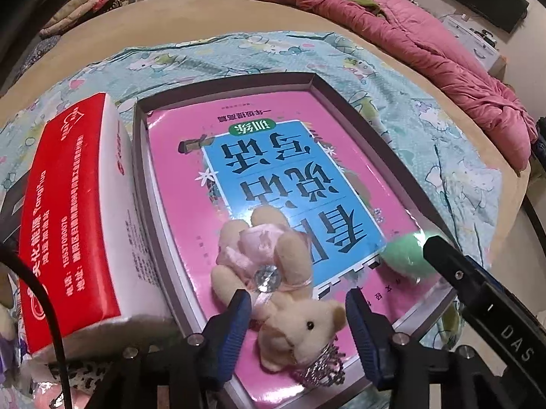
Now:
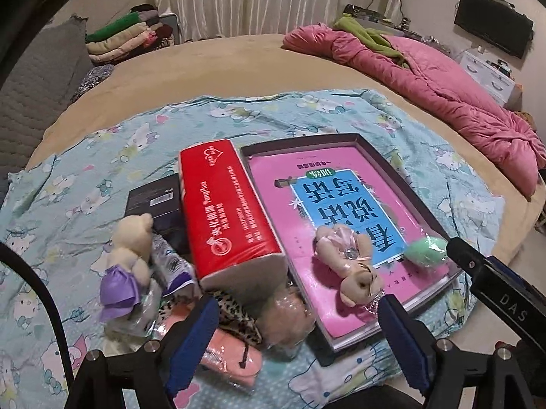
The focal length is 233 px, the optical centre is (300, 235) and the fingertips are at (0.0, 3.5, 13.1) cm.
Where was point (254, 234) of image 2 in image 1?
[75, 277]
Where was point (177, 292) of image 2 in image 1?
[23, 368]
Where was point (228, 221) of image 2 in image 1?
[48, 248]
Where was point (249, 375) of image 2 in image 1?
out of view
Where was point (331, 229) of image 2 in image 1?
[242, 230]
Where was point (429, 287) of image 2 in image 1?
[418, 310]
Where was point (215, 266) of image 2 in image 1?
[38, 339]
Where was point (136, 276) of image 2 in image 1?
out of view
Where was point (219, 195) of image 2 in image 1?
[51, 194]
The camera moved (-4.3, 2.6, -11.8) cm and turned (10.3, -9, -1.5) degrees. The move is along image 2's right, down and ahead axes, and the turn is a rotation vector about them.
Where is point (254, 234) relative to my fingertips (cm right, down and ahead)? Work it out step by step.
Match in image 1: (75, 277)
Lens distortion: too large to triangulate
Estimated depth ≈ 18.5 cm
Right of the camera = (x - centre x) · depth / focal length = (254 - 300) · 18.5 / 233 = -3.7 cm
Down from the camera = (y - centre y) · depth / focal length = (234 - 235) · 18.5 / 233 = -0.1 cm
Offset = (right, down, depth) - fingertips = (-3.7, -0.1, 18.5) - (0.0, 3.5, 13.1) = (-3.7, -3.6, 5.4) cm
Between the fingers? no
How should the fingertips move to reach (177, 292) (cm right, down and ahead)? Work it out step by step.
Match in image 1: (23, 368)
Lens distortion: too large to triangulate
Estimated depth ≈ 17.0 cm
Right of the camera ≈ -10.2 cm
Down from the camera ≈ 4.8 cm
Offset = (right, down, depth) - fingertips = (-10.2, 4.8, 17.0) - (0.0, 3.5, 13.1) = (-10.2, 1.3, 3.9) cm
Between the fingers? no
